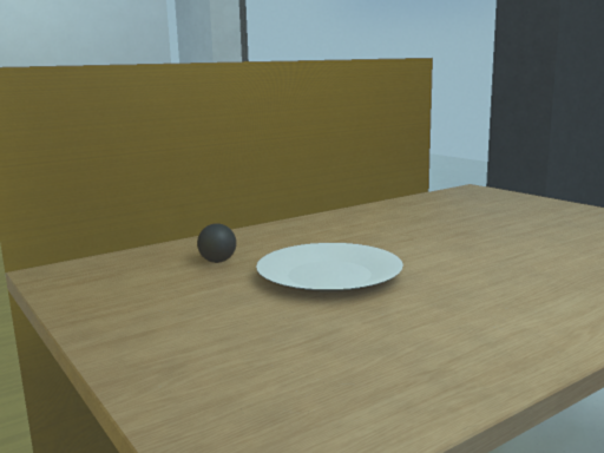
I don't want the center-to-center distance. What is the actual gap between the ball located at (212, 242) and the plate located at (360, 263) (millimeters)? 60
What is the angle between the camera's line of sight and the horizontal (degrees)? 15
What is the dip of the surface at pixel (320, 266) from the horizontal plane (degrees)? 1
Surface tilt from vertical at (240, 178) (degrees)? 0
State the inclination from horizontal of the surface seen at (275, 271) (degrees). 21
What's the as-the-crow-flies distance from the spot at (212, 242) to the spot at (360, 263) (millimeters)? 243
